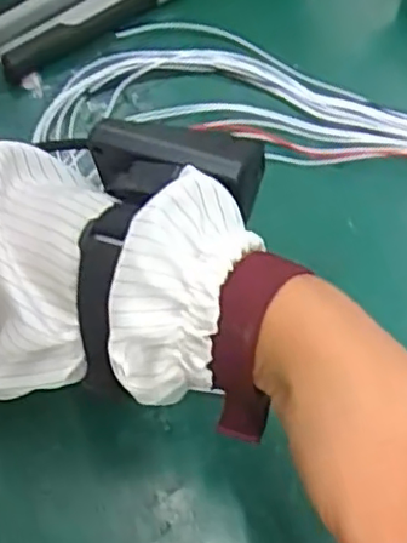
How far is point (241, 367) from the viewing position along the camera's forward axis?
0.916ft

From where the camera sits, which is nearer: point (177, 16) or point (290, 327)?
point (290, 327)

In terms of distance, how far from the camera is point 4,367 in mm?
305

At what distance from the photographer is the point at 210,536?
1.128 ft

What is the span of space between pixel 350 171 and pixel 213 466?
0.190m

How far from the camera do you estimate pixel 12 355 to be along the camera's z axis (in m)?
0.299

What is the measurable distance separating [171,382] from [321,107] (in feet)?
0.771

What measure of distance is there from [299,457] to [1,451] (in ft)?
0.564

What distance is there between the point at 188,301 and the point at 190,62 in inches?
9.15

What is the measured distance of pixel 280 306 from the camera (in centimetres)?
26.3

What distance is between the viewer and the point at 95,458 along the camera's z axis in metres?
0.358

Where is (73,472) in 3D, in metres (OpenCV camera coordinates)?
(-0.064, 0.098, 0.355)

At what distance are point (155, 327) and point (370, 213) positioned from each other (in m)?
0.203

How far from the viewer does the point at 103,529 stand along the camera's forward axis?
13.46 inches

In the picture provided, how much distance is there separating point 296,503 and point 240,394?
9.9 cm

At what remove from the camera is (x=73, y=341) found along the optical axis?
29.8cm

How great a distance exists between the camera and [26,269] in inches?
11.73

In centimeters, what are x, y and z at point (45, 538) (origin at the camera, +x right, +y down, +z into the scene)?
(-7.5, 12.6, 33.8)

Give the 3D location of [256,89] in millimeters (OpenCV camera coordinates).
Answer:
(30, -103, 458)
